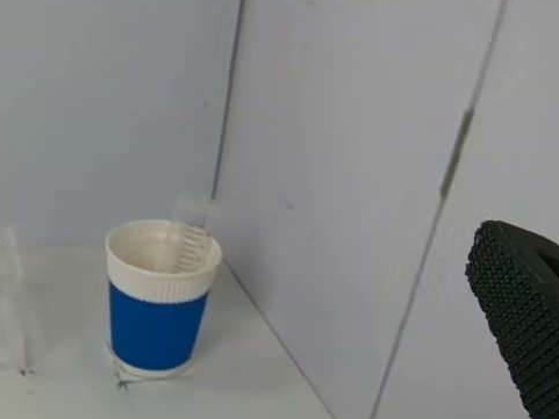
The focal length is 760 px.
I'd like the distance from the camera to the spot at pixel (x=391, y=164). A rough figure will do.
approximately 46 cm
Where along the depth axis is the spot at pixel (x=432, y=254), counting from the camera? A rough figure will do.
approximately 42 cm
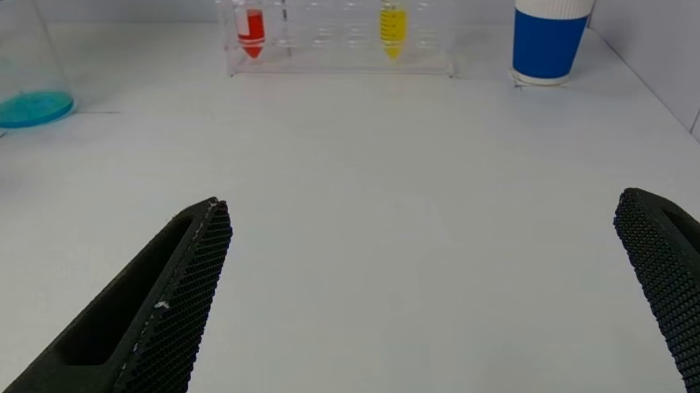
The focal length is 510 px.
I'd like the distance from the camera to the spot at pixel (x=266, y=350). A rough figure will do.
approximately 26 cm
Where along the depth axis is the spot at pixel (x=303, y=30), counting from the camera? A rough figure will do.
approximately 63 cm
